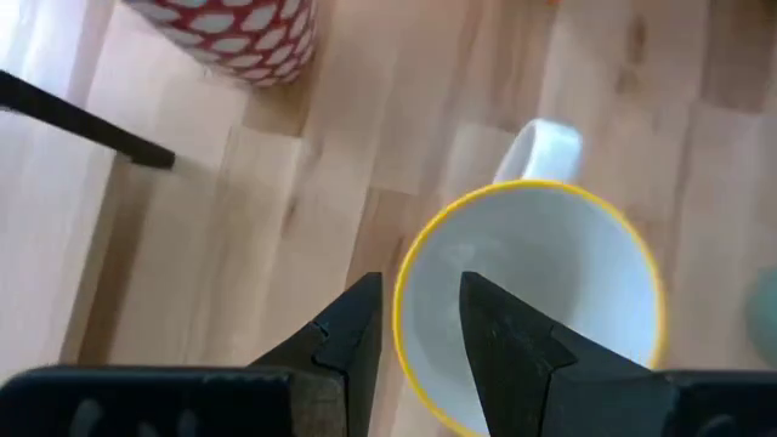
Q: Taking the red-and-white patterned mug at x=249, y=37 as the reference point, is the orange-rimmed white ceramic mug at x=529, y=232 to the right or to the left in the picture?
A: right
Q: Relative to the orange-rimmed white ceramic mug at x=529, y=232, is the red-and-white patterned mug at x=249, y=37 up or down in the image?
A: up
